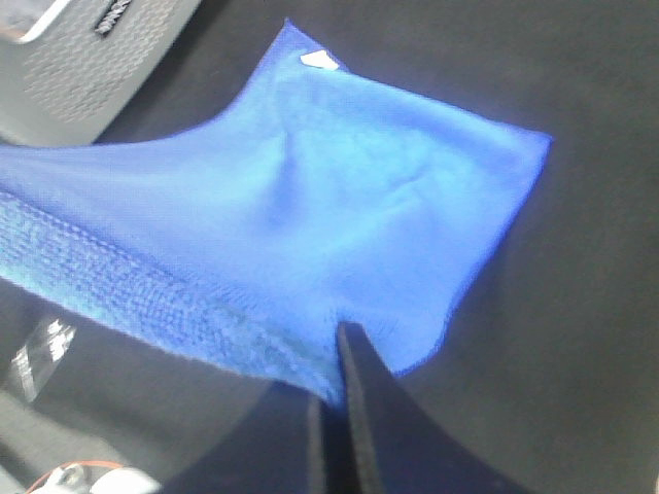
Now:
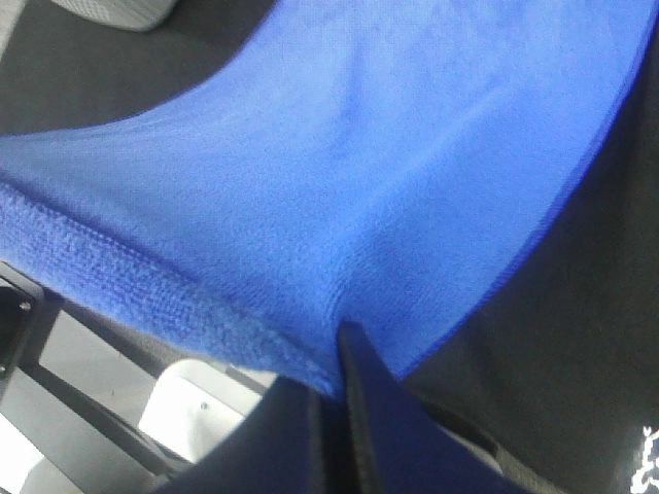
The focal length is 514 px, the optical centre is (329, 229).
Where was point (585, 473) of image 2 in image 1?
out of view
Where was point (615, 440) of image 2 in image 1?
out of view
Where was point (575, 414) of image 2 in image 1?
out of view
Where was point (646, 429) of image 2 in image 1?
out of view
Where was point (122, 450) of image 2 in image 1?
out of view
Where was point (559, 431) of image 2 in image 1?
out of view
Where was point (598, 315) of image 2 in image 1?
out of view
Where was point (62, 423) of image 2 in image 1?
out of view
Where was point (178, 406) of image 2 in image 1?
out of view
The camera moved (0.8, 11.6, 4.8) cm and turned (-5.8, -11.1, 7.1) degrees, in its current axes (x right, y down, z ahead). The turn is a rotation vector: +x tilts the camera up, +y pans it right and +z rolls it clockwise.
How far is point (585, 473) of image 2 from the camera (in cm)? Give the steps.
In image 1: out of view, so can't triangulate
Depth by eye ≈ 37.0 cm
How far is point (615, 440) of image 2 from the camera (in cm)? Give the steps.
In image 1: out of view, so can't triangulate
Depth by eye ≈ 36.6 cm
